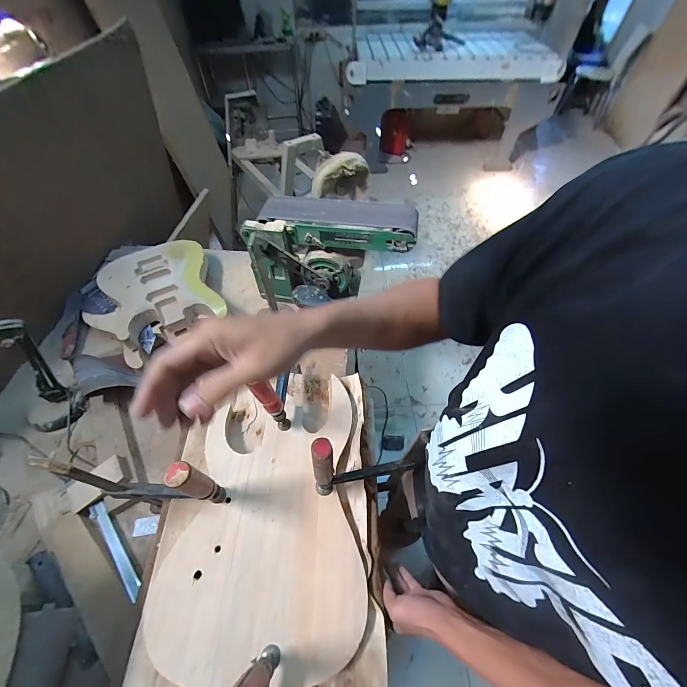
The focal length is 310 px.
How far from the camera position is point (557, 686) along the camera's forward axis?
0.321 meters

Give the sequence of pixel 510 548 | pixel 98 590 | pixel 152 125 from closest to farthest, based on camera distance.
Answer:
pixel 510 548
pixel 98 590
pixel 152 125

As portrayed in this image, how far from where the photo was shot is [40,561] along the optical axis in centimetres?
54.9

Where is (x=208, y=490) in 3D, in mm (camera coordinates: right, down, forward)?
(-186, 202, 423)

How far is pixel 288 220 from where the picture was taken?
0.759m

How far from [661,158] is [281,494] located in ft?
1.856

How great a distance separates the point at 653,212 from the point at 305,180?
5.198 ft

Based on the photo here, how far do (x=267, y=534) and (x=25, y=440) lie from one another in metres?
0.682

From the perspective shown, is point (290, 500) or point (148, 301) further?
point (148, 301)

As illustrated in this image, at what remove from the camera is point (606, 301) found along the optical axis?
186 mm

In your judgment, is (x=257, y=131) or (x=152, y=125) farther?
(x=257, y=131)

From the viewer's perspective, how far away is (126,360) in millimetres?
769

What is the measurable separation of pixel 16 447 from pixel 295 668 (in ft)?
2.564

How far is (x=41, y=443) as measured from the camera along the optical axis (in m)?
0.717

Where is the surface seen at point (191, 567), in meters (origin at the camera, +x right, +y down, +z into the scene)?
(-0.214, 0.316, 0.433)

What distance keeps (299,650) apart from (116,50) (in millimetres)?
1638

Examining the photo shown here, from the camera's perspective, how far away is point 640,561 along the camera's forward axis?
16.5cm

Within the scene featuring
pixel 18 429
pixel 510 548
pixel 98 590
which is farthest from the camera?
pixel 18 429

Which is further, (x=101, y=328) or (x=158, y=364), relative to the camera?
(x=101, y=328)

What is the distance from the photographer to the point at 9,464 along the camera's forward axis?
26.98 inches

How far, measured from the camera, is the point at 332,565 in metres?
0.468

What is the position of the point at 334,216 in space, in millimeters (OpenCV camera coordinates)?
(-23, -336, 812)

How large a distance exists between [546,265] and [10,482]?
1040 mm
